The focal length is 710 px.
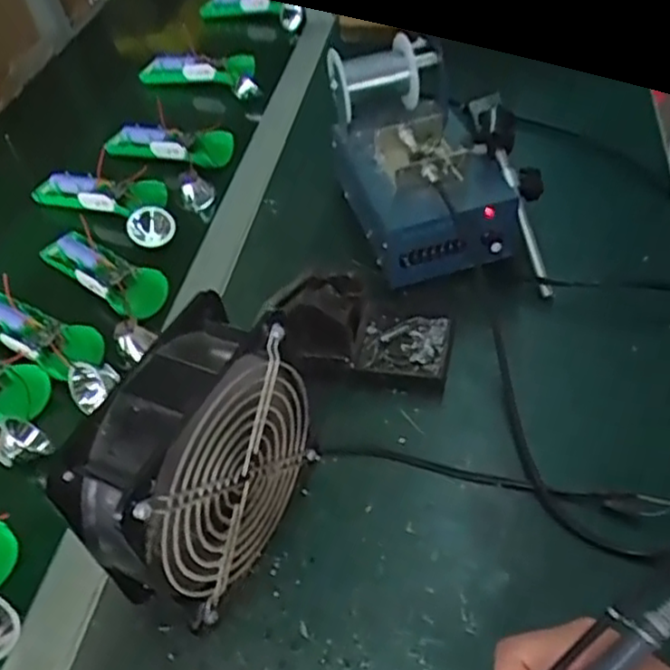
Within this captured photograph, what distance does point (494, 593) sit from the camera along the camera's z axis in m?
0.410

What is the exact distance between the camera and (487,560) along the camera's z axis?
1.380 ft

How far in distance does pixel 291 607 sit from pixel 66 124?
0.639 metres

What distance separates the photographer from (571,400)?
67.3cm

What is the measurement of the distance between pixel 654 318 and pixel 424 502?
233 mm

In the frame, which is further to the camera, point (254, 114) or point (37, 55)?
point (37, 55)

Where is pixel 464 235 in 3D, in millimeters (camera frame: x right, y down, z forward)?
(94, -71, 508)

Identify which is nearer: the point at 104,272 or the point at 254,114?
the point at 104,272

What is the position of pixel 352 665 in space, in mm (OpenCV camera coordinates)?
(10, 184, 391)

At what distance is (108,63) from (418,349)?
57.0 centimetres

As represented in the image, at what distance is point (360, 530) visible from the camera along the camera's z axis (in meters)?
0.443

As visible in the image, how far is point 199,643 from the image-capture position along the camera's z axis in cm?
40.7

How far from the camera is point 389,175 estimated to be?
486 millimetres

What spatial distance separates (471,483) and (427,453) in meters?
0.034

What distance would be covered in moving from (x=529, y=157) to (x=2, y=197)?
0.610 m

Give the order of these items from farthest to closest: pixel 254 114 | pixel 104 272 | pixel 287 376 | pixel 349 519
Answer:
pixel 254 114, pixel 104 272, pixel 349 519, pixel 287 376

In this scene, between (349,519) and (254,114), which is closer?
(349,519)

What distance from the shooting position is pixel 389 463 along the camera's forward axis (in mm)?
474

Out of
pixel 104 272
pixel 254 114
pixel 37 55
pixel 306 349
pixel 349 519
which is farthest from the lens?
pixel 37 55

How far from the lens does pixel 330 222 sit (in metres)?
0.571

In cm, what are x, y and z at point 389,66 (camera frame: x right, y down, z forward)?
(3.7, -18.1, 47.5)

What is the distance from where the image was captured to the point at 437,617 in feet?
1.326

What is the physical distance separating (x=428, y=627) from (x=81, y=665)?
200 mm
